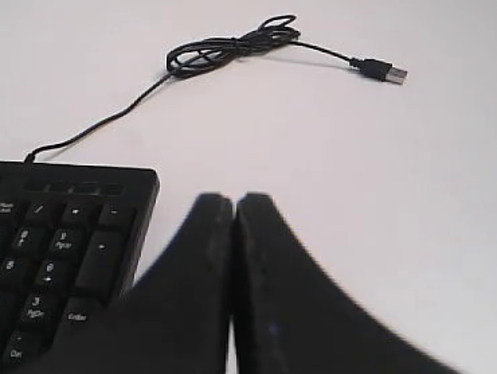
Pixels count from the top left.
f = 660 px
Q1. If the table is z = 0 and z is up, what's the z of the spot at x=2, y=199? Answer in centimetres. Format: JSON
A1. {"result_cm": 2.6}

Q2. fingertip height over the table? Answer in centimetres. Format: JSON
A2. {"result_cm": 17.1}

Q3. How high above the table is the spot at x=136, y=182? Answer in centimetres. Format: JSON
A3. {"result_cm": 2.3}

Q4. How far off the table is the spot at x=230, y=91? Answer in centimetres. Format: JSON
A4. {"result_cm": 0.0}

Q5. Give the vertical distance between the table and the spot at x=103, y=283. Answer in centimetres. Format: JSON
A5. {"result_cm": 2.4}

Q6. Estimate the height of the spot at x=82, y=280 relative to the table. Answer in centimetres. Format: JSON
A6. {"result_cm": 2.5}

